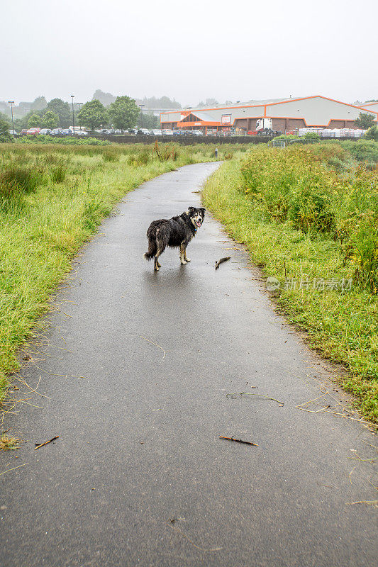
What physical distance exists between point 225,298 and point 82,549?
4075 millimetres

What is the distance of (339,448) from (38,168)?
1355 cm

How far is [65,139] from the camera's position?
65.9 metres

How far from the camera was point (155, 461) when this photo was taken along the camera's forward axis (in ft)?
8.98

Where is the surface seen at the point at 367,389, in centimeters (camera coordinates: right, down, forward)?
(150, 90, 358)

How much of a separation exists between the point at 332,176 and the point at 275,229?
1895 mm

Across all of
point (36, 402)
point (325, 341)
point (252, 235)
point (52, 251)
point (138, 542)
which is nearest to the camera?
point (138, 542)

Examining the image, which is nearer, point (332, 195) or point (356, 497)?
point (356, 497)

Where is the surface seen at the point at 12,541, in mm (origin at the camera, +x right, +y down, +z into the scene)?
(-909, 1326, 2178)

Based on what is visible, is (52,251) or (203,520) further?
(52,251)

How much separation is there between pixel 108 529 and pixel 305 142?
2178 inches

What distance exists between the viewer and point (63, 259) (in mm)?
7176

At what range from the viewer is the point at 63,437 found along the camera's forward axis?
9.72 feet

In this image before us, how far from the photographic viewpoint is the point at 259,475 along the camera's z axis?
264 centimetres

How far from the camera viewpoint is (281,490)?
252 cm

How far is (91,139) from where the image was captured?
64.4 m

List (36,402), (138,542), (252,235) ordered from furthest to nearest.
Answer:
(252,235)
(36,402)
(138,542)

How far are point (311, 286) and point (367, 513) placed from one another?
3803 millimetres

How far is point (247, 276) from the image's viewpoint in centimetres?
697

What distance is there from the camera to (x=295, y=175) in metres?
10.7

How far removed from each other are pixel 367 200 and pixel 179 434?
254 inches

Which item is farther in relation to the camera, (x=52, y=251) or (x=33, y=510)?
(x=52, y=251)

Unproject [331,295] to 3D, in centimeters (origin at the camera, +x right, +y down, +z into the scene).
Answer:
(186, 15, 553)
